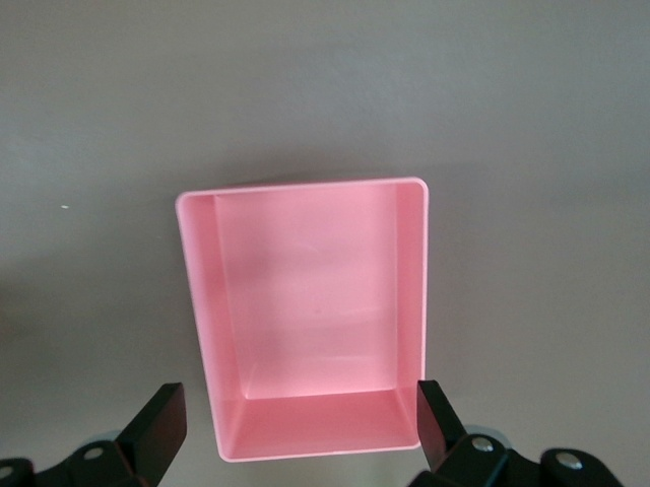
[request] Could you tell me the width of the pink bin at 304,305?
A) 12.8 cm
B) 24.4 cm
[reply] B
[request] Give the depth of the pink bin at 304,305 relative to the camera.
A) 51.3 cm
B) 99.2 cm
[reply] A
